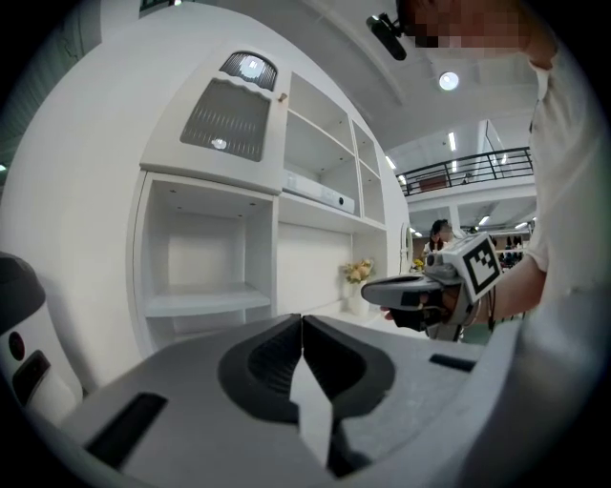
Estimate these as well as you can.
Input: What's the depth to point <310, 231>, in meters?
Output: In camera coordinates, point <310, 231> has a depth of 0.73 m.
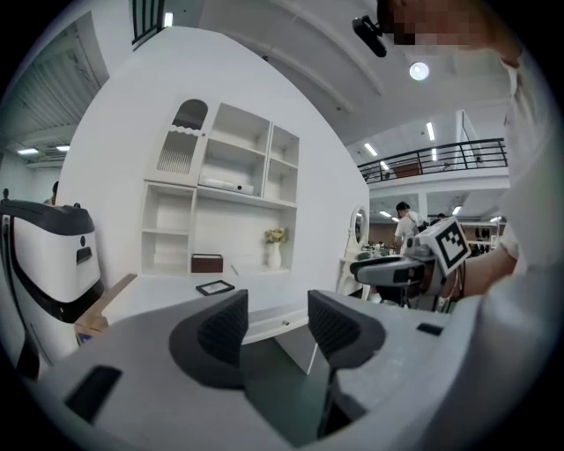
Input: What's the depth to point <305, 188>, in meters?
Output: In camera coordinates, point <305, 188> has a depth of 1.33 m.
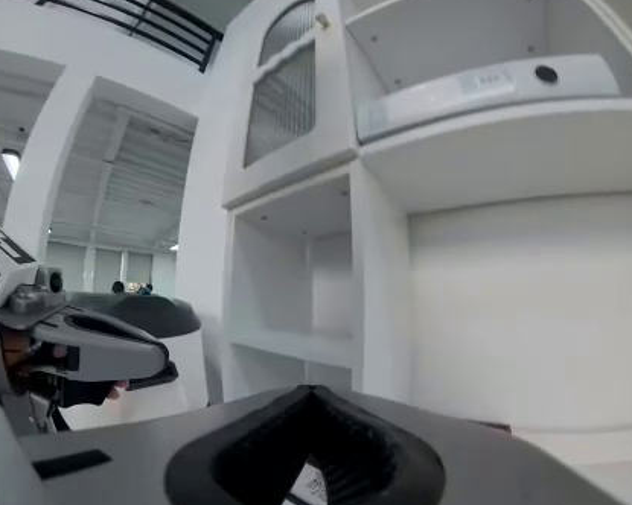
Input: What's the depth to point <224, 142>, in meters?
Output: In camera coordinates, point <224, 142> has a depth of 1.07 m.
